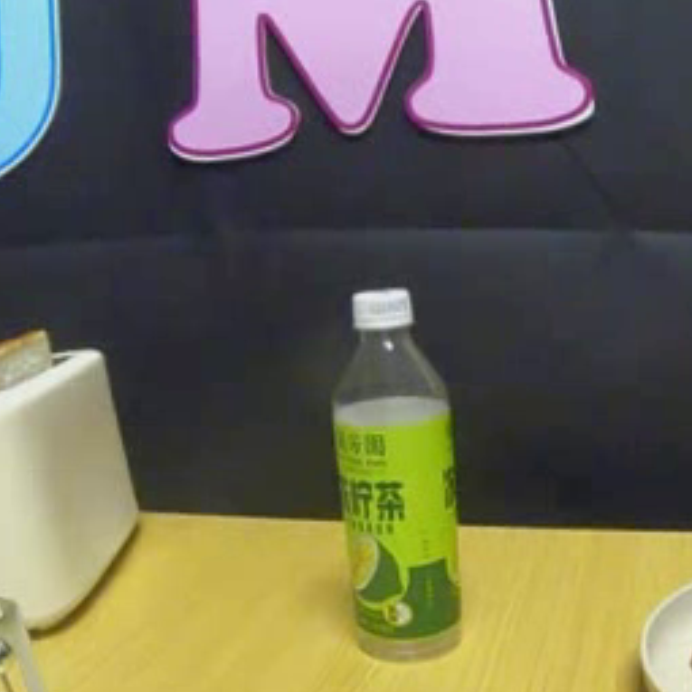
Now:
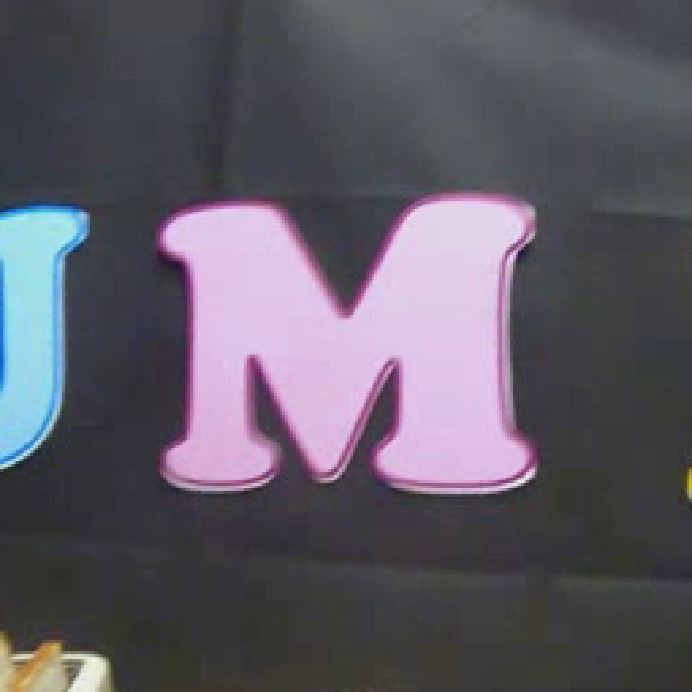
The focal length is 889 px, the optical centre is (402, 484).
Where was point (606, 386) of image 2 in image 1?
[665, 26]
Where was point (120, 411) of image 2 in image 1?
[124, 94]
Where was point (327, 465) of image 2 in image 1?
[353, 115]
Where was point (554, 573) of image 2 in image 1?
[632, 229]
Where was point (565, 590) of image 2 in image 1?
[646, 255]
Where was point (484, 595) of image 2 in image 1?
[549, 264]
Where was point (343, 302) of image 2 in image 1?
out of view
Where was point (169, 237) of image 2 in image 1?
out of view
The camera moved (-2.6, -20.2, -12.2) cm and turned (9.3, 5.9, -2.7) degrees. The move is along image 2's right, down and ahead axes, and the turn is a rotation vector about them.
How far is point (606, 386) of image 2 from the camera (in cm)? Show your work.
In image 1: (665, 26)
Lens distortion: too large to triangulate
Estimated depth ~ 79.2 cm
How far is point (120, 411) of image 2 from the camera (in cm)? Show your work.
In image 1: (124, 94)
Lens distortion: too large to triangulate
Estimated depth ~ 83.0 cm
